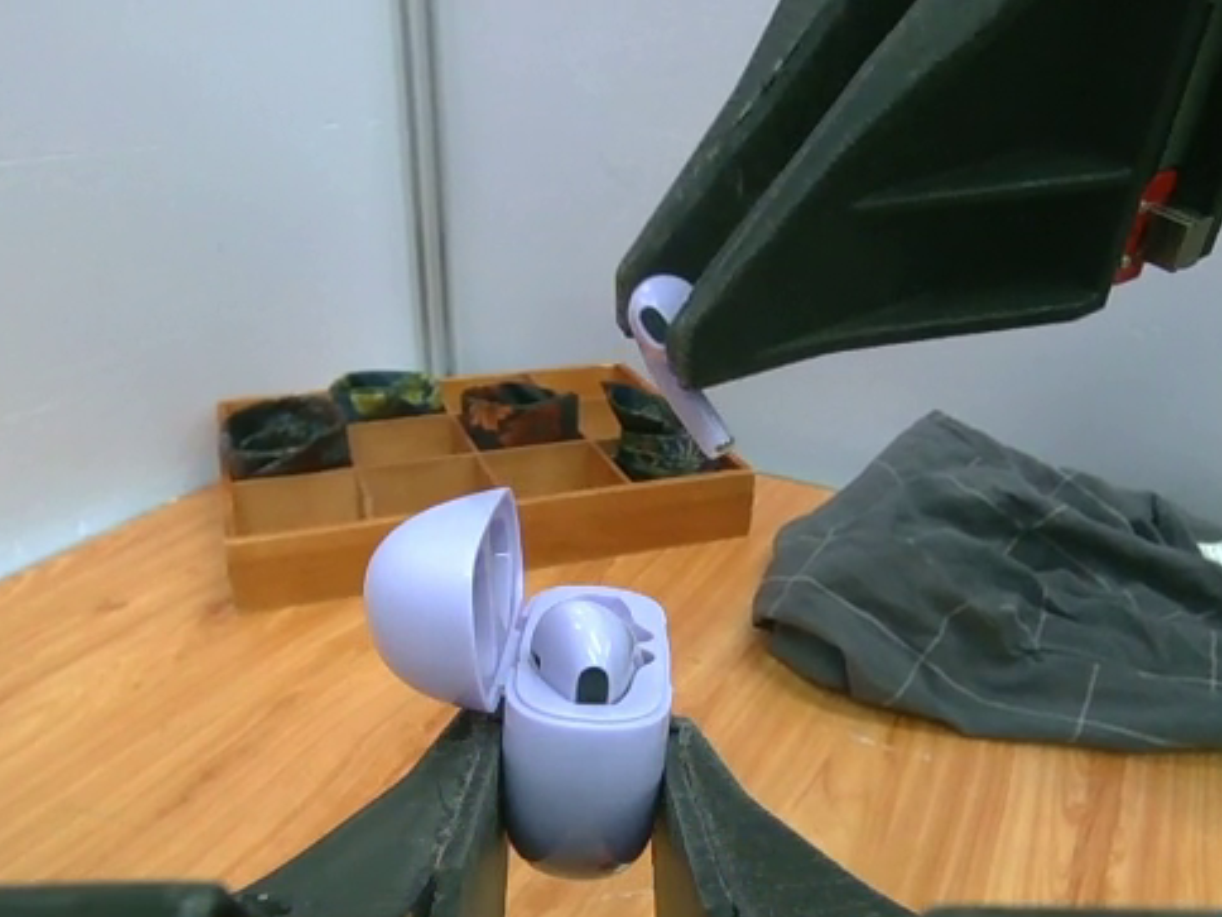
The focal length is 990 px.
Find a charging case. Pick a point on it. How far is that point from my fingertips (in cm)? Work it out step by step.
Where the fingertips would meet: at (581, 728), depth ≈ 14.9 cm
Charging case: at (455, 622), depth ≈ 11.2 cm
Forward = object depth − fingertip depth = 11.2 − 14.9 = -3.7 cm
Right of the fingertips ≈ -1.4 cm
Down from the fingertips ≈ -1.6 cm
Distance = √(forward² + right² + down²) = √((-3.7)² + (-1.4)² + (-1.6)²) = 4.3 cm
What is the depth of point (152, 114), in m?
0.675
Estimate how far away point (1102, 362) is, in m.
0.708
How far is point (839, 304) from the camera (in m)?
0.163
